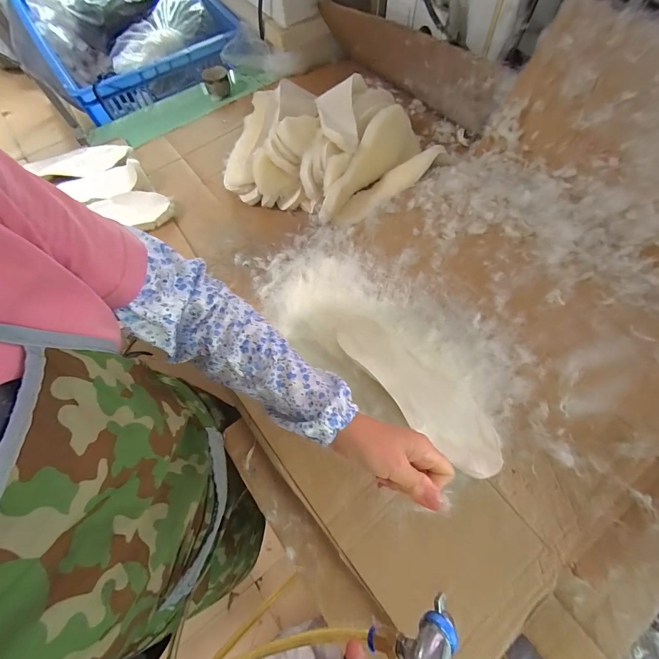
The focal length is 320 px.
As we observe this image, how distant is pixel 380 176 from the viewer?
66.0cm

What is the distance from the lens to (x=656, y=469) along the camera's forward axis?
39.1cm

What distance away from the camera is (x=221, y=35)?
806 mm

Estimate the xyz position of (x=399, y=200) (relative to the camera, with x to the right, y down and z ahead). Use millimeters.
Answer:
(125, -229, 571)

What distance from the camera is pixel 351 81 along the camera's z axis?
0.614 metres

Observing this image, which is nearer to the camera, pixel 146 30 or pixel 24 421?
pixel 24 421

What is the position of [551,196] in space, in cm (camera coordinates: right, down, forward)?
(37.5, -22.5, 54.2)

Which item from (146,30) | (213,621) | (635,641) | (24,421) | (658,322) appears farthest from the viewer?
(213,621)

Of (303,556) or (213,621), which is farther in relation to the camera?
(213,621)

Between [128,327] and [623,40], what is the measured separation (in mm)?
729

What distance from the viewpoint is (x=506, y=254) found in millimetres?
519

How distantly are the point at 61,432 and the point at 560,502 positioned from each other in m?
0.517

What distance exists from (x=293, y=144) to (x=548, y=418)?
1.960 ft

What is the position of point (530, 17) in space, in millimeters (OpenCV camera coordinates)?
(340, -528, 541)

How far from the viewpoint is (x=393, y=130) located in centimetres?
62.9

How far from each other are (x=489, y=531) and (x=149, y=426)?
40.7 centimetres

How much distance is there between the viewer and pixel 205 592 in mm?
449

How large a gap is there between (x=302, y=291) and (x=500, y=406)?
1.129ft

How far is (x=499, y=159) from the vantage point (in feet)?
1.942

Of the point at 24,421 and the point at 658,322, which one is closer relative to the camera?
the point at 24,421

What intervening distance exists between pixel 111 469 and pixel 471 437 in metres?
0.386

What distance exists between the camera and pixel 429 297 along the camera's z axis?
0.511 metres

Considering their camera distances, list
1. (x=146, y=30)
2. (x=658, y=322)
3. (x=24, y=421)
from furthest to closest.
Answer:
(x=146, y=30)
(x=658, y=322)
(x=24, y=421)
